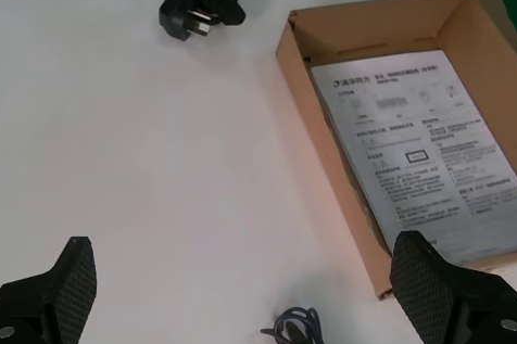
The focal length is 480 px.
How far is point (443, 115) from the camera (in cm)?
43.7
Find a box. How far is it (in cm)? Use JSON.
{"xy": [431, 22], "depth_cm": 45.6}
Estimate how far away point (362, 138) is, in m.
0.412
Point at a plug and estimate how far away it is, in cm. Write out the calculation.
Location: (181, 20)
Edge pixels: (165, 28), (195, 7)
Span in pixels = √((195 - 165)² + (28 - 7)²) = 37 px
Physical span ≈ 3.1 cm
Depth = focal length × physical span / span in pixels = 480 × 3.1 / 37 = 40.2 cm
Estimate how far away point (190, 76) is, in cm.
41.1
